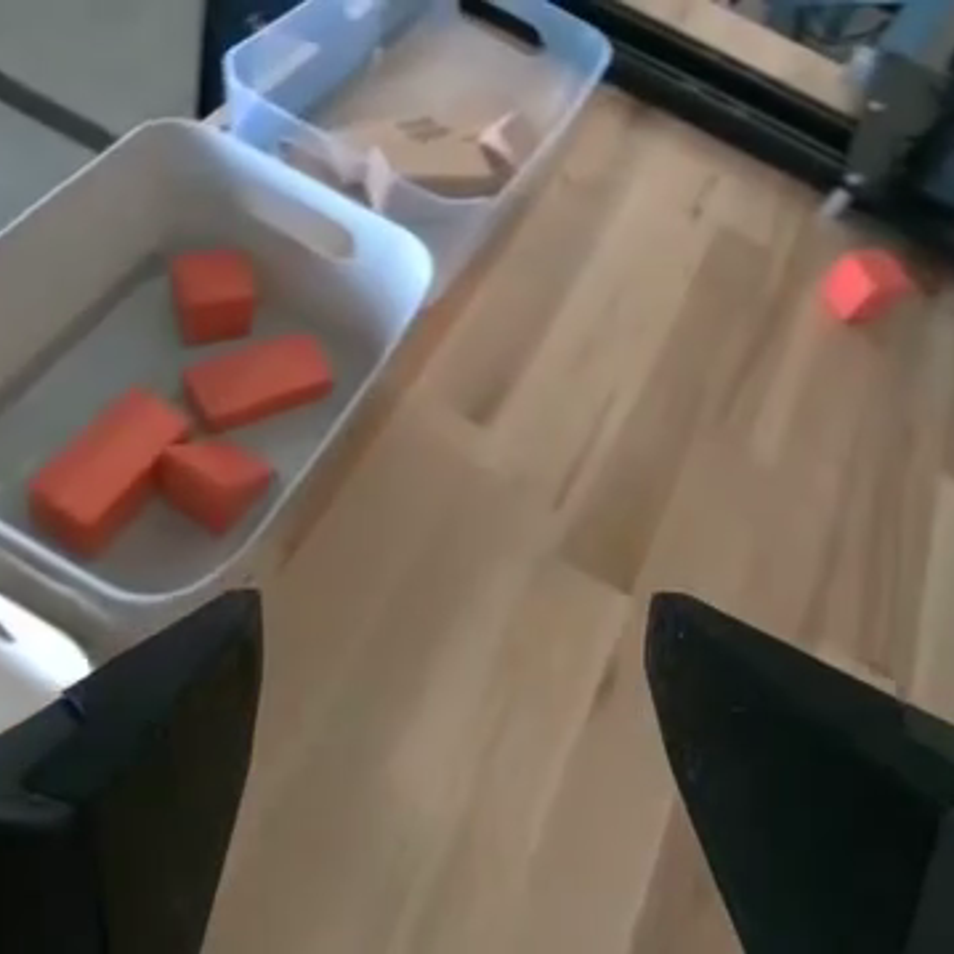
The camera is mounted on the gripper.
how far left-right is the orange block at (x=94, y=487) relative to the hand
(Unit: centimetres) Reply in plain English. Roughly 11.9 cm left.
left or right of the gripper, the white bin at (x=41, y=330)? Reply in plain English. Easy: left.
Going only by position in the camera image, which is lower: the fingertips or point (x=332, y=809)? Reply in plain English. In the camera image, point (x=332, y=809) appears lower than the fingertips.
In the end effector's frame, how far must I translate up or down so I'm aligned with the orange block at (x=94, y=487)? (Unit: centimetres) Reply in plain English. You'd move 5.2 cm down.
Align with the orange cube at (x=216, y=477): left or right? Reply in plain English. Pretty sure it's left.
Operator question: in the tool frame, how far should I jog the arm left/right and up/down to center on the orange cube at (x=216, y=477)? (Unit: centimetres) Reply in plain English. It's 7.5 cm left and 4.9 cm down in the gripper's frame.
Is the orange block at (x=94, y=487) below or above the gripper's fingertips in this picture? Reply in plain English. The orange block at (x=94, y=487) appears above the gripper's fingertips in the picture.
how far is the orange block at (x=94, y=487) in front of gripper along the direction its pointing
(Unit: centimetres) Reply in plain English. Something like 19.7 cm.
